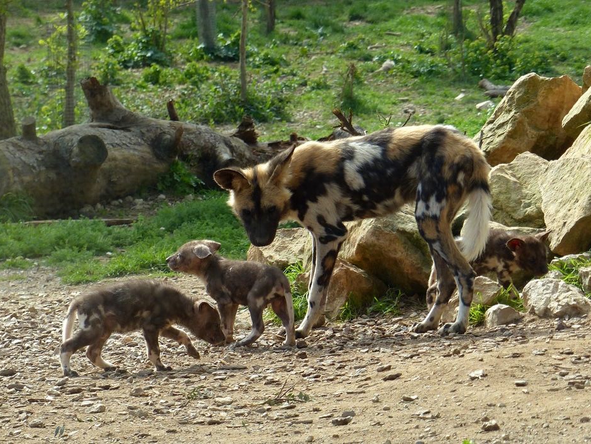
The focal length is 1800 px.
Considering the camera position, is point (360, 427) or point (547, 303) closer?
point (360, 427)

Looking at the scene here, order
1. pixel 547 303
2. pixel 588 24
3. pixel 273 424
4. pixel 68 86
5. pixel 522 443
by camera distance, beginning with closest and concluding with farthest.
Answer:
pixel 522 443 < pixel 273 424 < pixel 547 303 < pixel 68 86 < pixel 588 24

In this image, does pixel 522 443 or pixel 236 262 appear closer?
pixel 522 443

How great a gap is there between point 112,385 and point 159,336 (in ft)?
9.37

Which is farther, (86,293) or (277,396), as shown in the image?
(86,293)

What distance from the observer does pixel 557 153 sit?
20.5 metres

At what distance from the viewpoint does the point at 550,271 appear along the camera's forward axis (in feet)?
47.9

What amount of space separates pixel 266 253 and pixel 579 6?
3026cm

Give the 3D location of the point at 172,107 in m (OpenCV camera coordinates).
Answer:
(-2.04, -1.89, 29.85)

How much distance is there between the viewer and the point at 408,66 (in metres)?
38.3

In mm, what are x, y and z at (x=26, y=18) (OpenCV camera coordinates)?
(-7651, -5784, 51425)

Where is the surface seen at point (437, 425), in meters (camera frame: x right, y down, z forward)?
(0.67, 0.96, 8.53)

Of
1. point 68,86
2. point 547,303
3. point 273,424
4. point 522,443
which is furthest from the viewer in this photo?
point 68,86

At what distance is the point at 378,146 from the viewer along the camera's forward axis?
14241 mm

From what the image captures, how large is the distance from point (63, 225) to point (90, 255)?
217cm

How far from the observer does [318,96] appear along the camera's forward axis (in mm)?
36185

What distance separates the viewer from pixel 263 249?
703 inches

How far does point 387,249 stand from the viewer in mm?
15410

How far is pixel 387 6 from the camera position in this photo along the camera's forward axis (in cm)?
5021

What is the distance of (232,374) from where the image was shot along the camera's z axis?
11.9m

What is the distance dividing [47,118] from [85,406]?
2348 cm

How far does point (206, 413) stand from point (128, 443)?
3.40 ft

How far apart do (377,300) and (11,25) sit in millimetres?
35876
